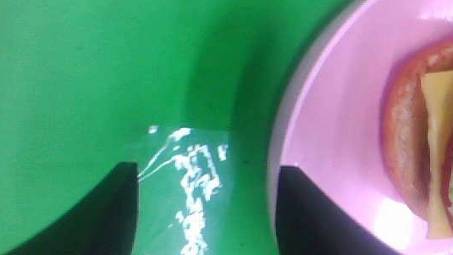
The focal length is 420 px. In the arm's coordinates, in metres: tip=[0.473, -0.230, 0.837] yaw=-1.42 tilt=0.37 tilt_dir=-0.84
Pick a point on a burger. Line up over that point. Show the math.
Burger: pixel (441, 142)
Where the gripper would land: (160, 129)
Gap right in the picture ≈ 0.104 m
Gap up in the picture ≈ 0.000 m
Picture right, in the arm's axes = (cos(yaw), sin(yaw)) = (cos(-1.42), sin(-1.42)) = (0.150, -0.989)
Picture up, in the arm's axes = (-sin(yaw), cos(yaw)) = (0.989, 0.150)
Move = gap right × picture right + gap up × picture up = 0.104 × (0.150, -0.989) + 0.000 × (0.989, 0.150) = (0.016, -0.103) m
Goal = tip + move = (0.473, -0.230) + (0.016, -0.103) = (0.489, -0.333) m
Distance to move = √(0.016² + (-0.103)²) = 0.104 m
Lined up before the move (within 0.02 m)? 0.104 ≥ 0.02, so no
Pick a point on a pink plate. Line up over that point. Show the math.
Pink plate: pixel (339, 117)
Where the gripper would land: (160, 129)
Gap right in the picture ≈ 0.081 m
Gap up in the picture ≈ 0.004 m
Picture right, in the arm's axes = (cos(yaw), sin(yaw)) = (cos(-1.42), sin(-1.42)) = (0.150, -0.989)
Picture up, in the arm's axes = (-sin(yaw), cos(yaw)) = (0.989, 0.150)
Move = gap right × picture right + gap up × picture up = 0.081 × (0.150, -0.989) + 0.004 × (0.989, 0.150) = (0.016, -0.080) m
Goal = tip + move = (0.473, -0.230) + (0.016, -0.080) = (0.489, -0.310) m
Distance to move = √(0.016² + (-0.080)²) = 0.082 m
Lined up before the move (within 0.02 m)? 0.082 ≥ 0.02, so no
